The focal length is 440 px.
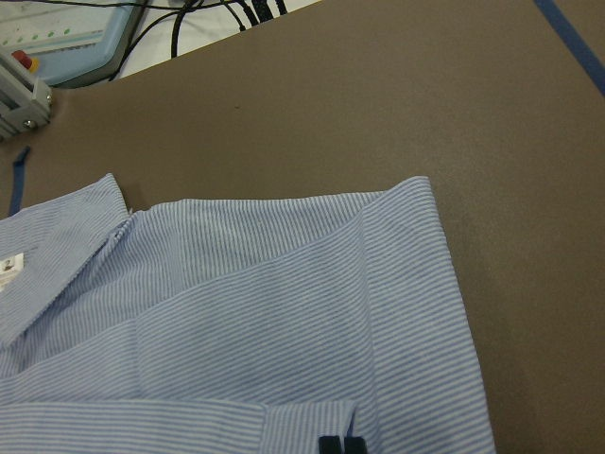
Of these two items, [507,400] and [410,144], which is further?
[410,144]

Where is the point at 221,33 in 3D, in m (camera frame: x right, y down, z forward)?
(-0.100, -0.233, 0.531)

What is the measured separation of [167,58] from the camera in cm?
53.8

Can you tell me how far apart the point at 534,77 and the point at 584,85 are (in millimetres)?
27

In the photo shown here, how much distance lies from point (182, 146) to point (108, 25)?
1.128ft

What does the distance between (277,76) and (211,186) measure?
99 millimetres

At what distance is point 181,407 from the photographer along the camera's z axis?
219 millimetres

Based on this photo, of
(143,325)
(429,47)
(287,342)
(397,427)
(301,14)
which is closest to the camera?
(397,427)

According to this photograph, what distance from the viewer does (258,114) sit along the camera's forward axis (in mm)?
307

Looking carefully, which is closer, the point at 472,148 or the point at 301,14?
the point at 472,148

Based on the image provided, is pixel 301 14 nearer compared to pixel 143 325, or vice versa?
pixel 143 325

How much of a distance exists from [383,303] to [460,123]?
0.123 metres

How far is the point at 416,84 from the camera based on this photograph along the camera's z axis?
28.2 centimetres

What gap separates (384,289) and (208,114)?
0.626 feet

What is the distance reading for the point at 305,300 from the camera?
229mm

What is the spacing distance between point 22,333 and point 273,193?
0.553 feet

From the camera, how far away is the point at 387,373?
19.4 cm

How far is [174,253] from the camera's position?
265 mm

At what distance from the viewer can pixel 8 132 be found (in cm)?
35.7

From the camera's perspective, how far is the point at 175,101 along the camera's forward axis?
0.338 m

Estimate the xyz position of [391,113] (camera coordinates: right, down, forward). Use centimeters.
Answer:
(5.6, -7.1, 27.7)

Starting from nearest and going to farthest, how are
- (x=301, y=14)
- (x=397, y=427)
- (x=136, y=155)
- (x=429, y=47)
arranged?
1. (x=397, y=427)
2. (x=429, y=47)
3. (x=136, y=155)
4. (x=301, y=14)

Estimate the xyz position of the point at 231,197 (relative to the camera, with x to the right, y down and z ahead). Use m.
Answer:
(-0.047, -0.018, 0.281)
